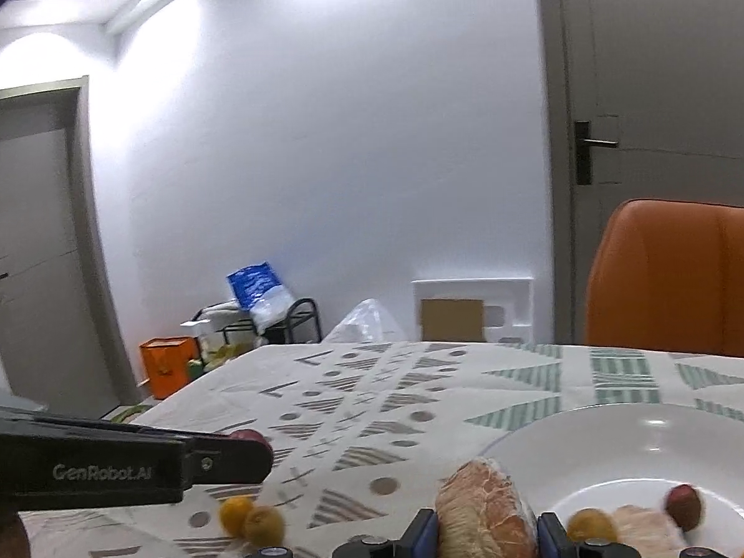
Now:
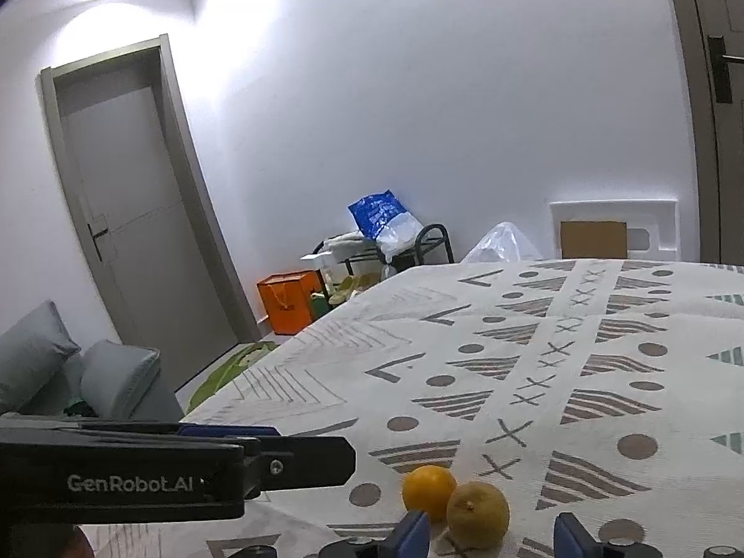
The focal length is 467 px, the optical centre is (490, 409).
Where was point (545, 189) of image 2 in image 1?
[412, 266]
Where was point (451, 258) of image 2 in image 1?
[318, 332]
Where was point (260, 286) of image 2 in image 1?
[143, 349]
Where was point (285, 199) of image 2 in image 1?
[172, 262]
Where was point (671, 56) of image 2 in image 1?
[538, 140]
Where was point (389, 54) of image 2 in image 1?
[281, 126]
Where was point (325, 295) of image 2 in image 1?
[201, 363]
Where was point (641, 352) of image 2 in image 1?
[412, 418]
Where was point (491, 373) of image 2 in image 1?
[298, 435]
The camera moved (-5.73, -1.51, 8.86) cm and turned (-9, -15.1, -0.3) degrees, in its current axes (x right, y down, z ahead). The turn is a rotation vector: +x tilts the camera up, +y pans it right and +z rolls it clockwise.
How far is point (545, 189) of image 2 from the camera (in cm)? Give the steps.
In image 1: (412, 266)
Lens distortion: too large to triangulate
Depth by eye ≈ 153.4 cm
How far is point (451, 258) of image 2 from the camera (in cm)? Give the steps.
In image 1: (318, 332)
Lens distortion: too large to triangulate
Depth by eye ≈ 185.3 cm
